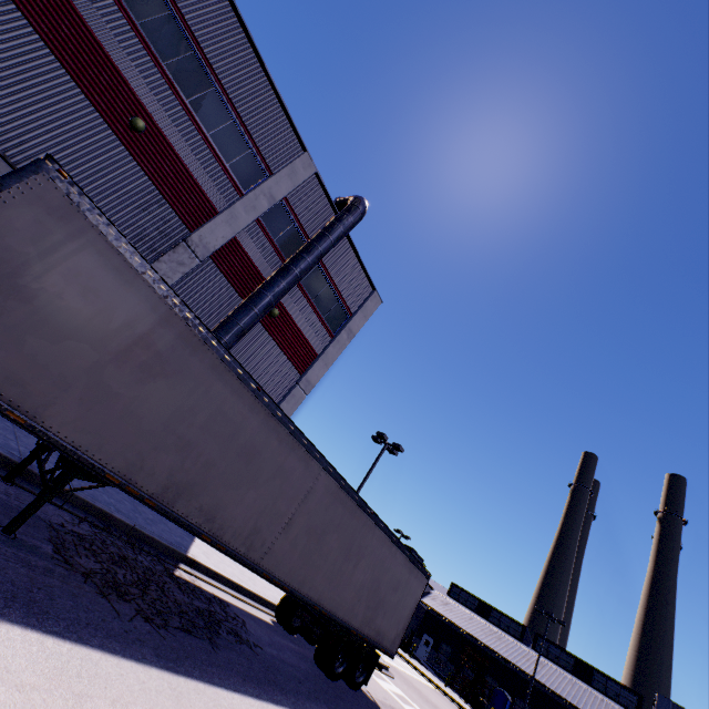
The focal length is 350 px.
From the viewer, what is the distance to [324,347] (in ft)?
61.6

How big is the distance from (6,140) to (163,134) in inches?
170

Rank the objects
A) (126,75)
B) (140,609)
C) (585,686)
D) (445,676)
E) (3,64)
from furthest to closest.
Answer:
1. (445,676)
2. (585,686)
3. (126,75)
4. (3,64)
5. (140,609)

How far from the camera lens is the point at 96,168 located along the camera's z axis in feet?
36.6

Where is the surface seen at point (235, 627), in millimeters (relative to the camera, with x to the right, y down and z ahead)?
(-2750, 6307, 8188)

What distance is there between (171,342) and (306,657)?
32.3ft

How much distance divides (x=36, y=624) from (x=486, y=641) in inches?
2020

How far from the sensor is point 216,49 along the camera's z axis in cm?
1334

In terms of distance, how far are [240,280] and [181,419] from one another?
9789 mm

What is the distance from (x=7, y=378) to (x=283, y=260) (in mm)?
12603

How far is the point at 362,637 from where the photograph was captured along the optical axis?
34.4 ft

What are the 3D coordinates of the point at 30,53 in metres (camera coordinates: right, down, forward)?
(-8.99, -8.35, 9.84)

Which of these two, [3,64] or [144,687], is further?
[3,64]

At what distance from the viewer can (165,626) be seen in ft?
19.2

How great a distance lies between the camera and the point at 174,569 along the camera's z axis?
29.2 feet

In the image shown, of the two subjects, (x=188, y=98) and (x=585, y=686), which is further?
(x=585, y=686)

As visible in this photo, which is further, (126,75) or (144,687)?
(126,75)

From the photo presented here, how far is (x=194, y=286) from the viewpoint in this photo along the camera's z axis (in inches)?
538

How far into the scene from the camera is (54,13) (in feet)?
33.1

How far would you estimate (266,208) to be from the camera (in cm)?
1528

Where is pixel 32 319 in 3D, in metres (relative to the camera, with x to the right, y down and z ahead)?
(-4.44, -0.48, 4.89)

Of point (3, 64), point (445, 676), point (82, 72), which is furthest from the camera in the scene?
point (445, 676)

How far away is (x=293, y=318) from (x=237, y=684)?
13.4 metres
